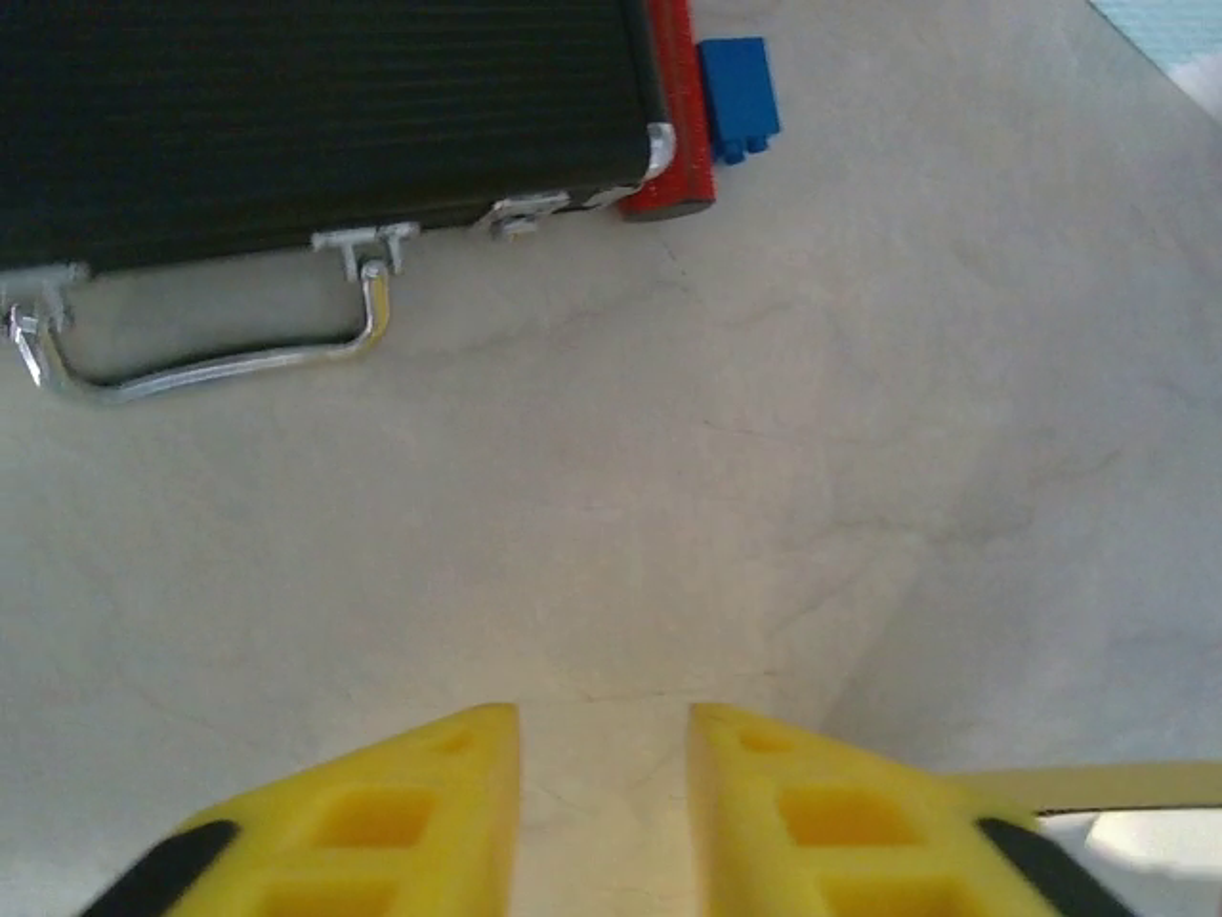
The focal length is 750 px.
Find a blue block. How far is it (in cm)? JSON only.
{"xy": [739, 100], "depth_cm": 29.9}
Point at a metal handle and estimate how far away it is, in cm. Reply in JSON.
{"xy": [31, 329], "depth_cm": 20.4}
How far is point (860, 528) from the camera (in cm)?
37.9
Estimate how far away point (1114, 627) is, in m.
0.481
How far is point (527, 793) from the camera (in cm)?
30.4
